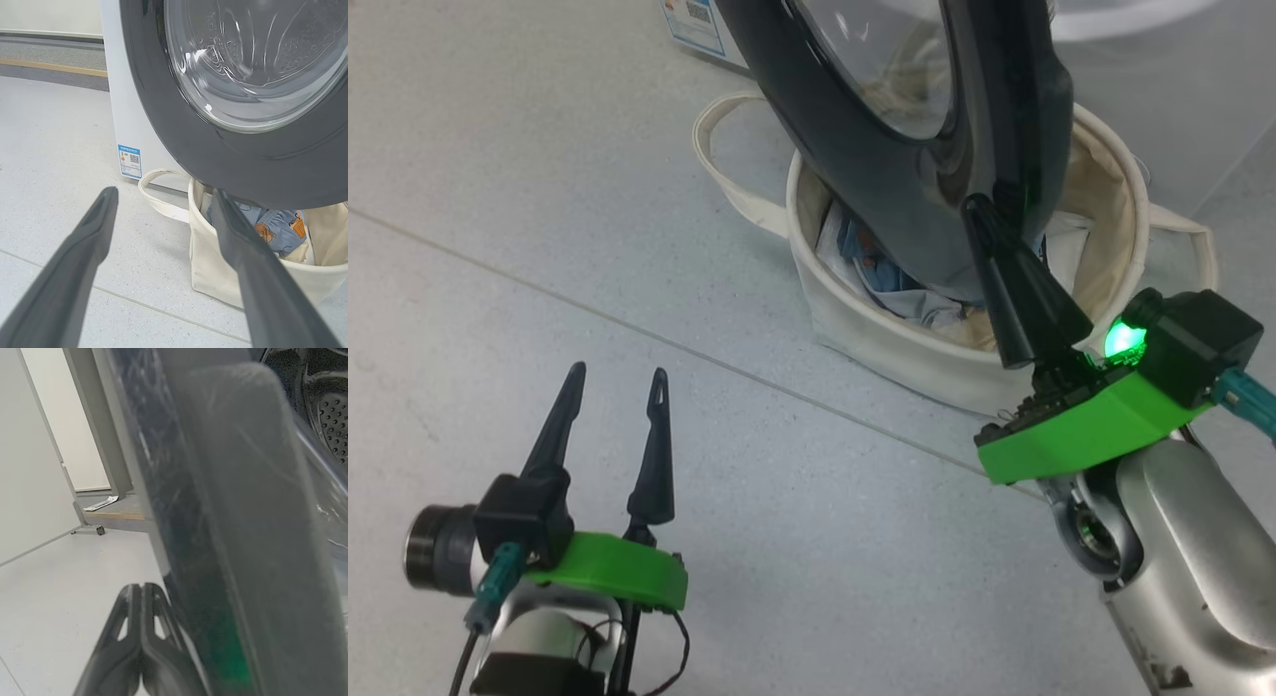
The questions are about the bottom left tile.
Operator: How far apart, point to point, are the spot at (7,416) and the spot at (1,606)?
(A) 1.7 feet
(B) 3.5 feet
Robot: (B)
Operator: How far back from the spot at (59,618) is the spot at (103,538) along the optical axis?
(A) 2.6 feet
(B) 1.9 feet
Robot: (A)
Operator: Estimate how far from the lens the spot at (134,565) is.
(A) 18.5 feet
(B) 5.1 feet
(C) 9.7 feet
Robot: (B)
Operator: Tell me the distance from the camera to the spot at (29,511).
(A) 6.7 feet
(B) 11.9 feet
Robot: (A)
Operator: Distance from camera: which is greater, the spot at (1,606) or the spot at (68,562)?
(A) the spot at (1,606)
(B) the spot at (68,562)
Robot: (B)
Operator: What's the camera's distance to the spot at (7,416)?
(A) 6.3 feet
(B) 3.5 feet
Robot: (A)
